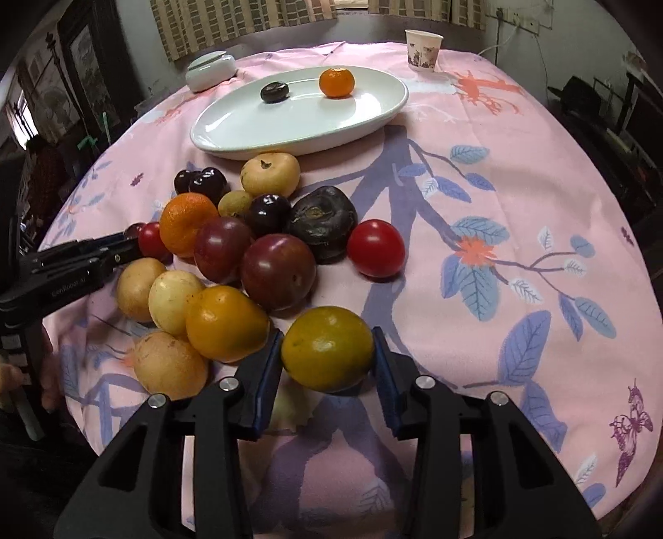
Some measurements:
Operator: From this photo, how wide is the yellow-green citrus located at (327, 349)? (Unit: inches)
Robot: approximately 1.5 in
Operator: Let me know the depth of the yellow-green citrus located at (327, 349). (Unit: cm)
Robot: approximately 9.3 cm
